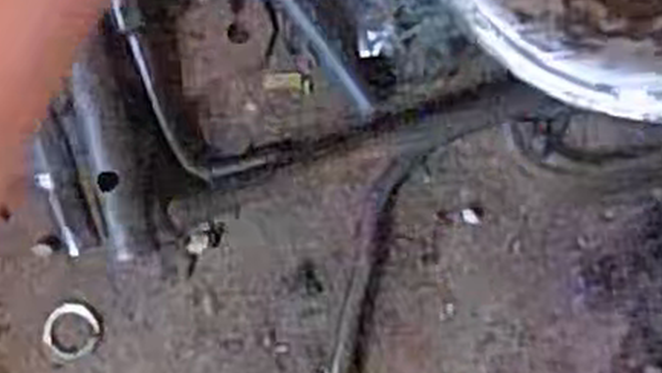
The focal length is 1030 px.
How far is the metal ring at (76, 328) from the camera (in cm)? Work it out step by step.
Edge pixels: (41, 332), (103, 332)
Actual span ~ 3.2 cm
Apparent span = 103 - 41 = 62 px
Depth = focal length * actual span / apparent span = 1030 * 3.2 / 62 = 53.2 cm
